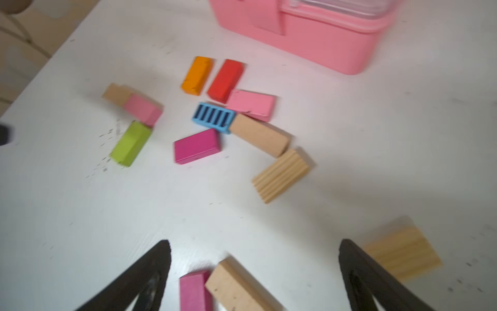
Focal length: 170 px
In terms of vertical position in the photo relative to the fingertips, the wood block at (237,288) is further down.
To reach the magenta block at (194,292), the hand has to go left.
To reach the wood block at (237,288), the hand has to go left.
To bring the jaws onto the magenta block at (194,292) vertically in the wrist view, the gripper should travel 113 mm down.
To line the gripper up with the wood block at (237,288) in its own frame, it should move 15 mm left and 101 mm down.
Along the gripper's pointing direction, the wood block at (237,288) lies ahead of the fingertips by 35 mm.
